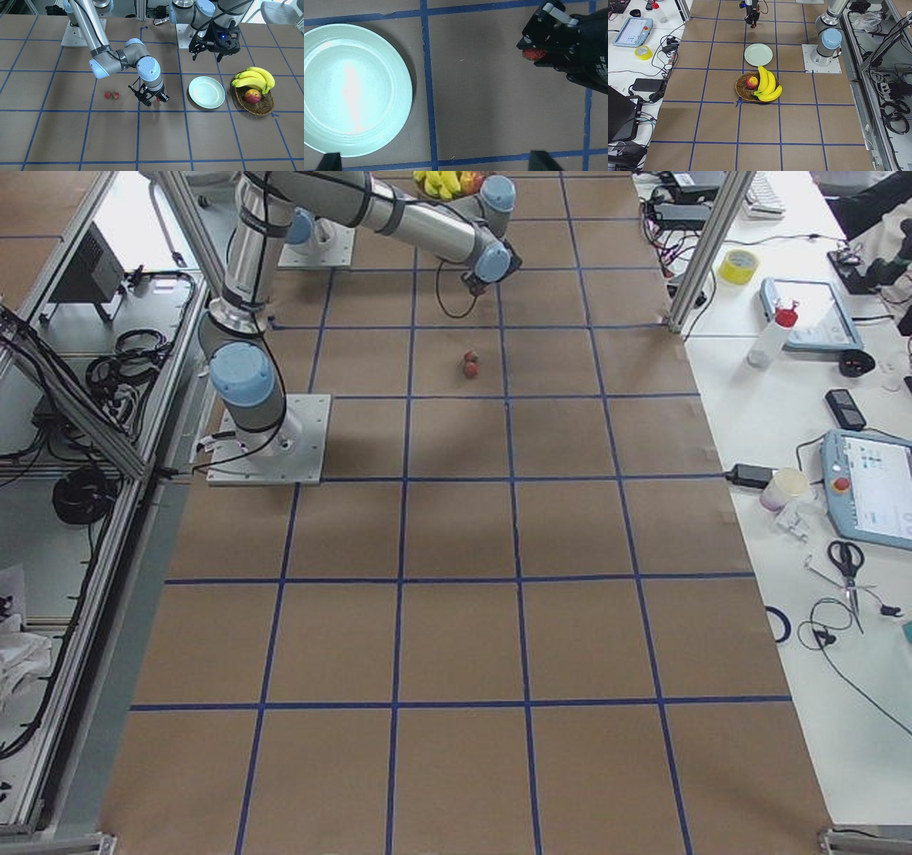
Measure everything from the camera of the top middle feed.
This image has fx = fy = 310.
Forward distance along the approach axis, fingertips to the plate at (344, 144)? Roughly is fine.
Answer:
About 0.30 meters along the axis.
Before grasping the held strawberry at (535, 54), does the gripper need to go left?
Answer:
Nope.
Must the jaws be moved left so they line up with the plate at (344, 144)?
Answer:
Yep.
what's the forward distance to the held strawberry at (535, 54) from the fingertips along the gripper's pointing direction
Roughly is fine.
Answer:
I'd say 0.22 meters.
